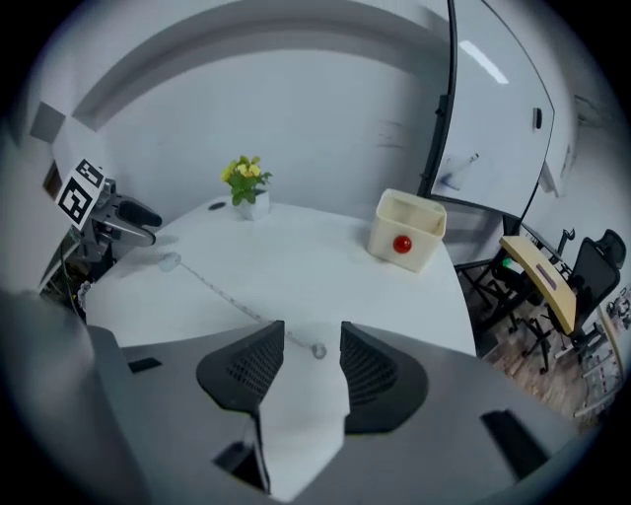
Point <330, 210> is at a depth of 77.4 cm.
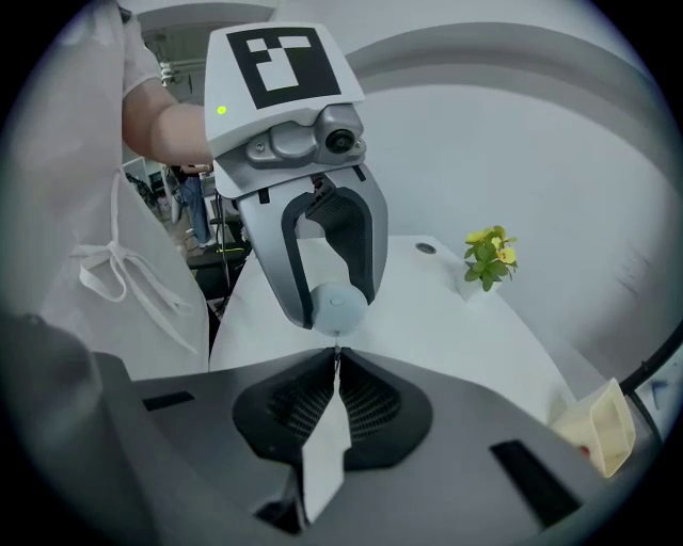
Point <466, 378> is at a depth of 17.3 cm.
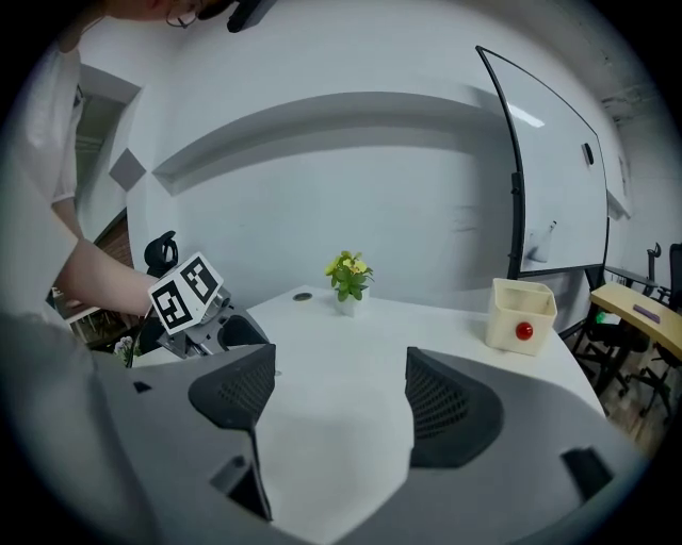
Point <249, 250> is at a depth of 73.1 cm.
